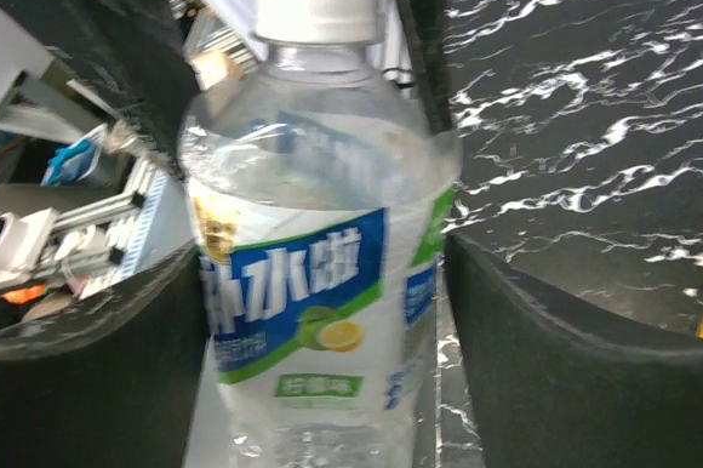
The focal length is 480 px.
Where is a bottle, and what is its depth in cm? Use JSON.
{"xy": [320, 177], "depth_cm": 10.1}
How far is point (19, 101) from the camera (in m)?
2.093
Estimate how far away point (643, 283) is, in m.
0.365
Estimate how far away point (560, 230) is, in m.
0.421
